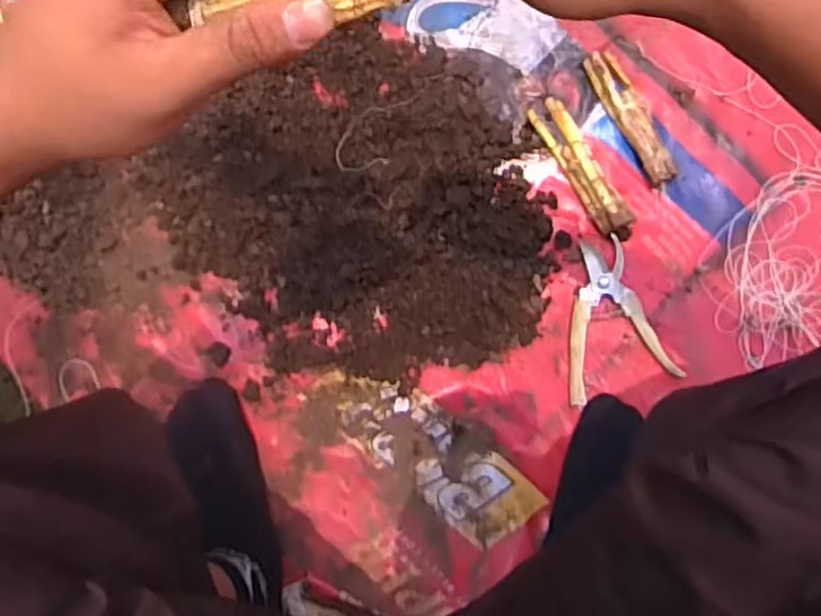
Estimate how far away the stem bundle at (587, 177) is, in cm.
73.2
